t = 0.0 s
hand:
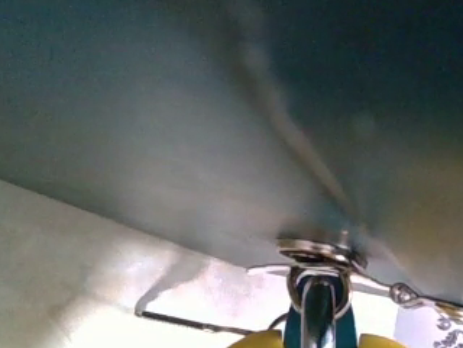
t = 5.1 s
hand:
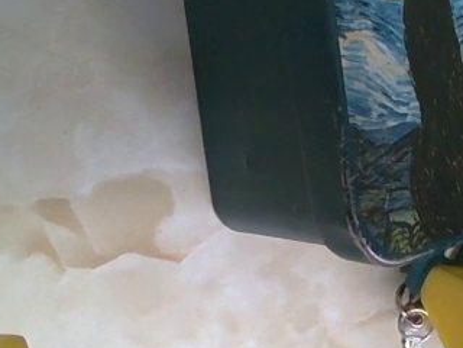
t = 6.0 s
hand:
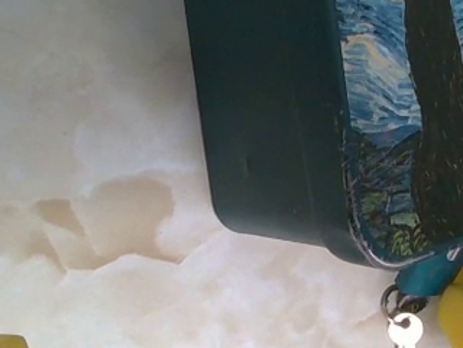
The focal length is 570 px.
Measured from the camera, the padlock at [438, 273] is 0.215 m away.
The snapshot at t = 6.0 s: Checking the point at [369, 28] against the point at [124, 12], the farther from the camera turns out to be the point at [124, 12].
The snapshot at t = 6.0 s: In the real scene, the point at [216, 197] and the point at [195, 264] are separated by 0.022 m, point to point.
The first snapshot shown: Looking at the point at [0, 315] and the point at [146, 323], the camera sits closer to the point at [0, 315].
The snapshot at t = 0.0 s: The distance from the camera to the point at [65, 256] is 0.102 m.
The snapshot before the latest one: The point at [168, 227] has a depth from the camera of 0.183 m.
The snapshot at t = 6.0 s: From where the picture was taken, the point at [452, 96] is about 0.138 m away.
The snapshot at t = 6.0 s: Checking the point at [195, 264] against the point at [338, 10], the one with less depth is the point at [338, 10].
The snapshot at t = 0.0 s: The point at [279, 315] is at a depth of 0.208 m.
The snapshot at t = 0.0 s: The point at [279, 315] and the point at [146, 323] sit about 0.089 m from each other.
